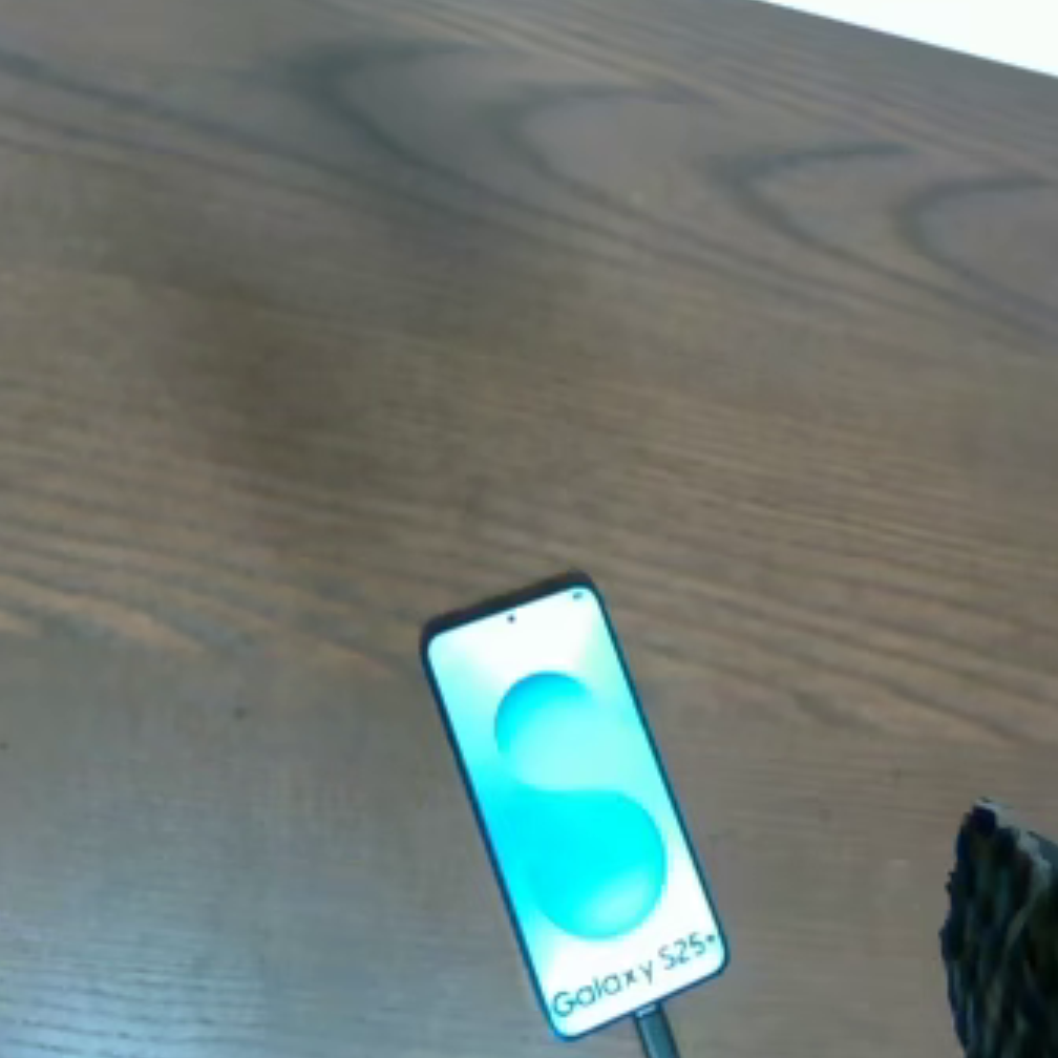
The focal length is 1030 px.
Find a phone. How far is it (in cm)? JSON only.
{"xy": [524, 665], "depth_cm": 39.8}
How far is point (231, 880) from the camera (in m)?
0.368
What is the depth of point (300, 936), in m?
0.368
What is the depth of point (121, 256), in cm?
41.1
